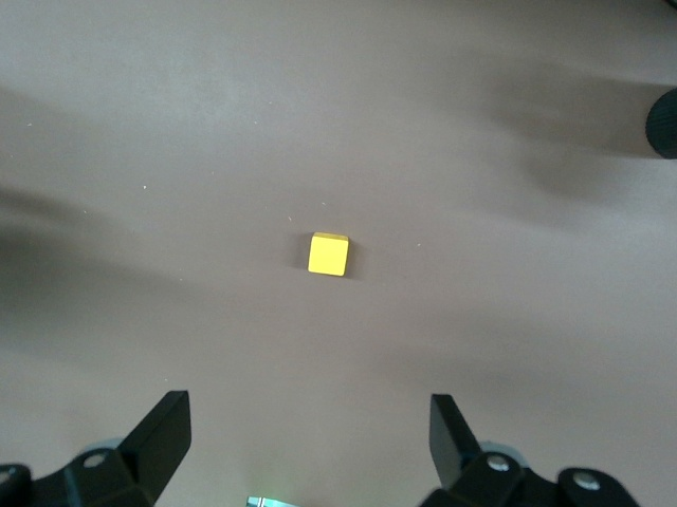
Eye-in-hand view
On the wrist cam picture, the yellow block at (328, 259) is away from where the fingers aim, vertically, by 0.8cm up.
The yellow block at (328, 259) lies ahead of the gripper tips, along the gripper axis, by 40.0cm.
